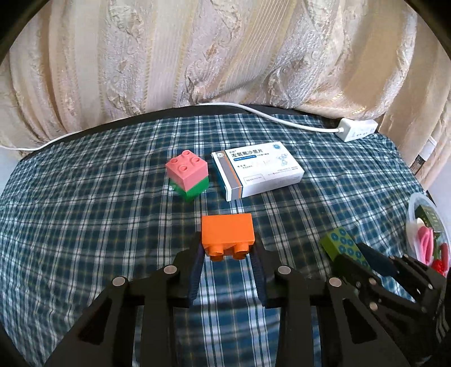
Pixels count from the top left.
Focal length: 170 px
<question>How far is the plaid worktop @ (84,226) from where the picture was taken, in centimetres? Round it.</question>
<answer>15 centimetres</answer>
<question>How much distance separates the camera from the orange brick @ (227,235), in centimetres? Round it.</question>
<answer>10 centimetres</answer>
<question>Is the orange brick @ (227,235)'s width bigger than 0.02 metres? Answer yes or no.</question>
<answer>Yes</answer>
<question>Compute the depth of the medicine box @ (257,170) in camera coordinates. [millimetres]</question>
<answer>190 millimetres</answer>
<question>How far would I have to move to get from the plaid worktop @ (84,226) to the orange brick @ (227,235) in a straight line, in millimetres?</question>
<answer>180 millimetres</answer>
